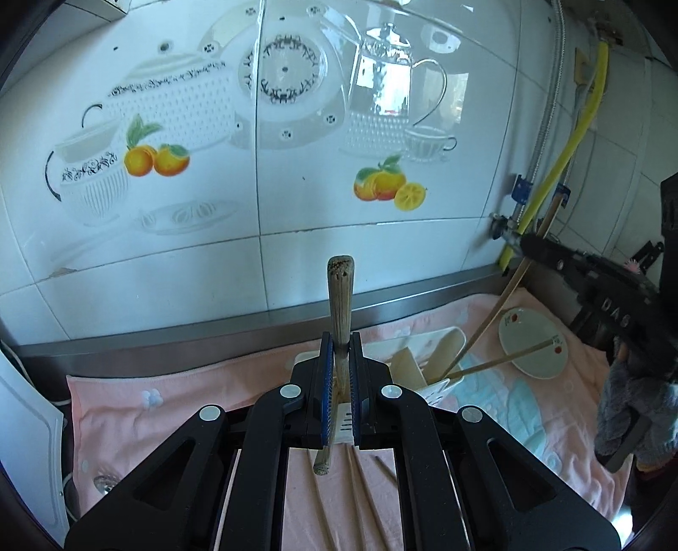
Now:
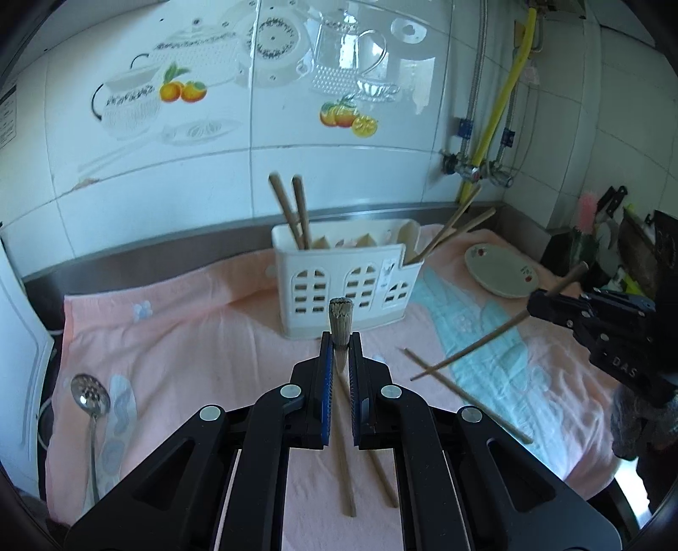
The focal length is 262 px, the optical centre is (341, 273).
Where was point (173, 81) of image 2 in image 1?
[140, 145]
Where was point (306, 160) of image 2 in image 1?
[334, 244]
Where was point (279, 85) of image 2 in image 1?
[297, 145]
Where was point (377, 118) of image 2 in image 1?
[427, 184]
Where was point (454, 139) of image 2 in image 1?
[506, 199]
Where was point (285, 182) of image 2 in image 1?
[307, 275]
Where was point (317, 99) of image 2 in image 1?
[351, 163]
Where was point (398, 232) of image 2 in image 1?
[440, 341]
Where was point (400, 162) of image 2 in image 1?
[446, 233]
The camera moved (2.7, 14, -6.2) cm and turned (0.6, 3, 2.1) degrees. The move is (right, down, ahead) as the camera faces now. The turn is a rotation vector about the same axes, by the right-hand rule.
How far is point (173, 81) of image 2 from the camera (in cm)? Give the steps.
In image 1: (140, 145)
Lens distortion: too large to triangulate
Depth ≈ 20.8 cm
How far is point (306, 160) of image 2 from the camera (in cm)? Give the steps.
In image 1: (334, 244)
Lens distortion: too large to triangulate
Depth ≈ 36.2 cm
